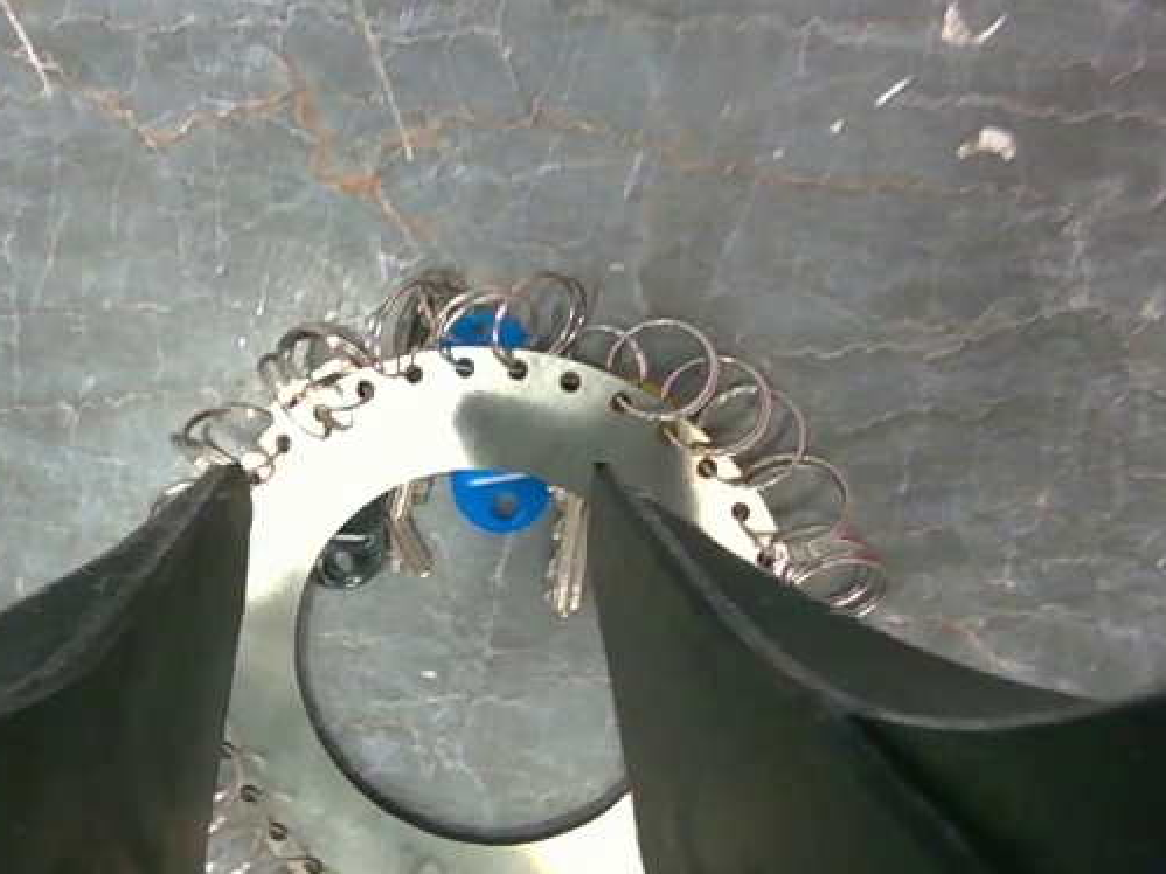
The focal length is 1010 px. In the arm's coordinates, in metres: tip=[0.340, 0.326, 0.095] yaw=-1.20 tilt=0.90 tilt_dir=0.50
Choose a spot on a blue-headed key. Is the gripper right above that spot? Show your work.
Blue-headed key: pixel (501, 501)
Going straight down, the gripper lands at: (479, 453)
Error right in the picture ~ 0.004 m
Error up in the picture ~ -0.011 m
Picture right, in the arm's axes = (cos(yaw), sin(yaw)) = (cos(-1.20), sin(-1.20)) = (0.362, -0.932)
Picture up, in the arm's axes = (-sin(yaw), cos(yaw)) = (0.932, 0.362)
Move = error right * picture right + error up * picture up = 0.004 * (0.362, -0.932) + (-0.011) * (0.932, 0.362) = (-0.009, -0.008) m
New position = tip + move = (0.340, 0.326) + (-0.009, -0.008) = (0.331, 0.318) m
Length of the move = sqrt((-0.009)**2 + (-0.008)**2) = 0.012 m
Lined up (within 0.02 m)? 0.012 < 0.02, so yes
